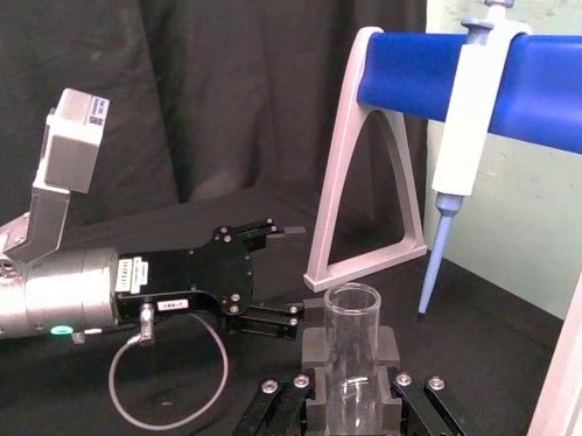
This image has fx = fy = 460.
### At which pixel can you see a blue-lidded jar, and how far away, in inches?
This image doesn't seem to have a blue-lidded jar in it.

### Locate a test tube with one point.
353,350

